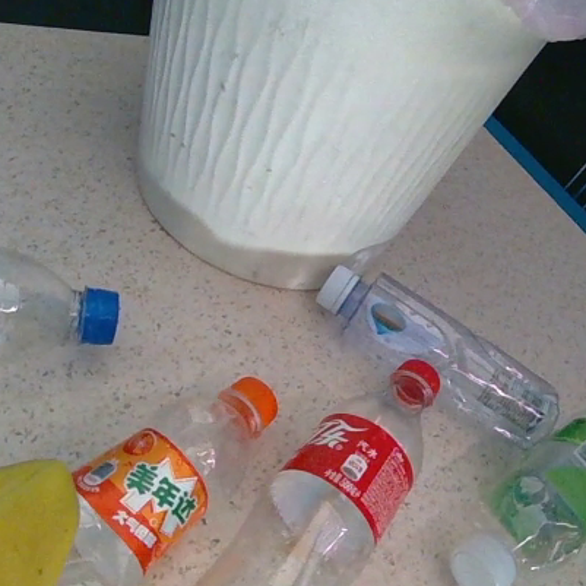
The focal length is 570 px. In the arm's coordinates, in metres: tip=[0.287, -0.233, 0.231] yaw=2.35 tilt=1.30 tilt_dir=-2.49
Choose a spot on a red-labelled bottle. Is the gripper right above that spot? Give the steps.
Red-labelled bottle: at (349, 474)
Spot straight below the gripper: below the image
Error right in the image ≈ 0.068 m
Error up in the image ≈ 0.090 m
Image right, in the arm's axes = (cos(yaw), sin(yaw)) = (cos(2.35), sin(2.35)) = (-0.703, 0.711)
Image up, in the arm's axes = (-sin(yaw), cos(yaw)) = (-0.711, -0.703)
Move = error right * image right + error up * image up = 0.068 * (-0.703, 0.711) + 0.090 * (-0.711, -0.703) = (-0.112, -0.015) m
New position = tip + move = (0.287, -0.233) + (-0.112, -0.015) = (0.175, -0.248) m
Length of the move = sqrt((-0.112)^2 + (-0.015)^2) = 0.113 m
Lined up (within 0.02 m)? 0.113 >= 0.02, so no
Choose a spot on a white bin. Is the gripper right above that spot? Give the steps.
White bin: at (319, 97)
Spot straight below the gripper: below the image
Error right in the image ≈ 0.003 m
Error up in the image ≈ 0.239 m
Image right, in the arm's axes = (cos(yaw), sin(yaw)) = (cos(2.35), sin(2.35)) = (-0.703, 0.711)
Image up, in the arm's axes = (-sin(yaw), cos(yaw)) = (-0.711, -0.703)
Move = error right * image right + error up * image up = 0.003 * (-0.703, 0.711) + 0.239 * (-0.711, -0.703) = (-0.172, -0.166) m
New position = tip + move = (0.287, -0.233) + (-0.172, -0.166) = (0.115, -0.399) m
Length of the move = sqrt((-0.172)^2 + (-0.166)^2) = 0.239 m
Lined up (within 0.02 m)? 0.239 >= 0.02, so no
